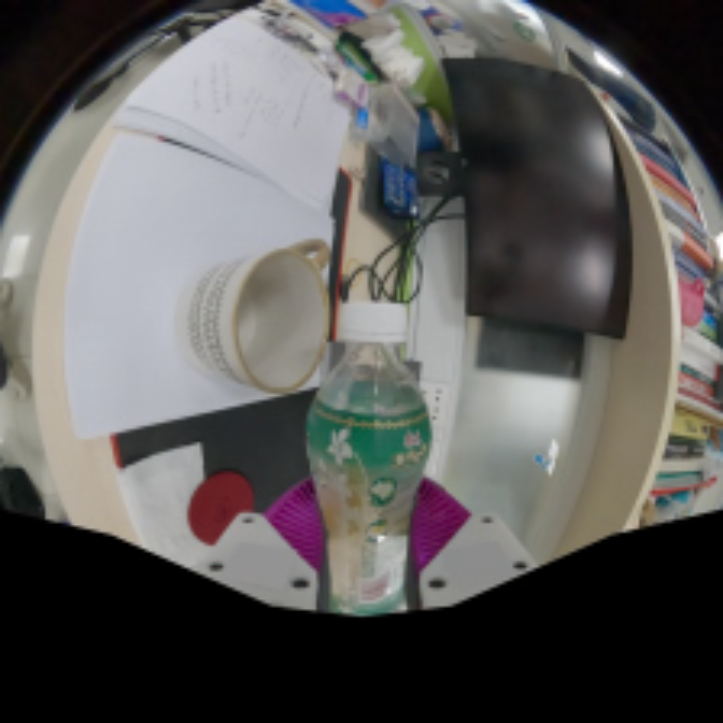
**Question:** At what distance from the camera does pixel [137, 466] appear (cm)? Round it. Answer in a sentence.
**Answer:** Its depth is about 14 cm.

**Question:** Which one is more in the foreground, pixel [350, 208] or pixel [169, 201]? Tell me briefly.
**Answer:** Should be pixel [169, 201].

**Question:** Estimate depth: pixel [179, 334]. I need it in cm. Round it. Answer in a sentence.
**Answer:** Pixel [179, 334] sits about 16 cm away.

